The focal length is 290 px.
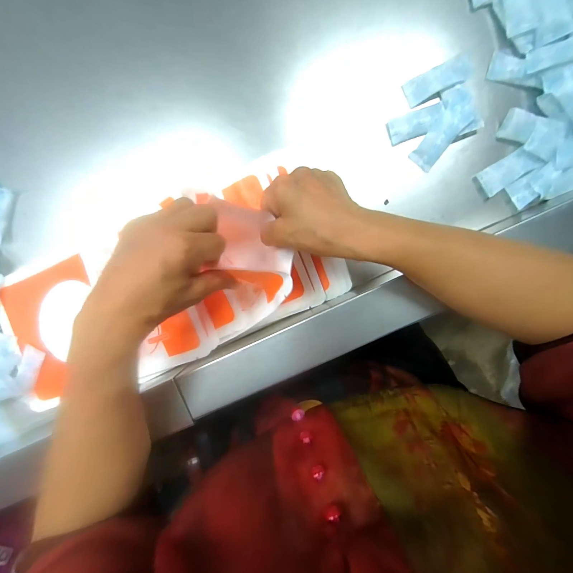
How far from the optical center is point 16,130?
1.649 ft

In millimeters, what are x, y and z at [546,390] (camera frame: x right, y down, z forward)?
(190, 76, 210)

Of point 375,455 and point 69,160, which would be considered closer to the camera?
point 375,455

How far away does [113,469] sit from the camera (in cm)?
22.2

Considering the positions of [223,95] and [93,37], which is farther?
[223,95]

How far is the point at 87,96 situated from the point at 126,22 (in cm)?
17.0

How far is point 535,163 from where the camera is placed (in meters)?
0.300

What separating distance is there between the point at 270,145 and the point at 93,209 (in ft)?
1.673

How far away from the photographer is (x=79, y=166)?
614 millimetres

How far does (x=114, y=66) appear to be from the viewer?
597mm

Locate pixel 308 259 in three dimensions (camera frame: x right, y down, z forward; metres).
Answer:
(0.024, -0.029, 0.317)

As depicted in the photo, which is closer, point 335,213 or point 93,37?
point 335,213

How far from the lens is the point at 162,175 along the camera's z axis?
757 mm

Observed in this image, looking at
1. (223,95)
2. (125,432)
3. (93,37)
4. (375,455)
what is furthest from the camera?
(223,95)

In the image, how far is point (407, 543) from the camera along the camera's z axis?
15.0 cm

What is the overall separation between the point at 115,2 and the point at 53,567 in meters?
0.843

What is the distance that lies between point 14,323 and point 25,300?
0.112 feet

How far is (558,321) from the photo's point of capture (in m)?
0.209

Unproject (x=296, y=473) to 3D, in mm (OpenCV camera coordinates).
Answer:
(7, 133, 205)

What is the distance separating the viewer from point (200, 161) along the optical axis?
0.803 m

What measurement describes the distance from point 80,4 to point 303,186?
0.643m

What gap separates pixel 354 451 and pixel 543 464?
11.1 cm

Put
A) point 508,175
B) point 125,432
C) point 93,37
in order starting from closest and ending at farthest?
point 125,432 → point 508,175 → point 93,37
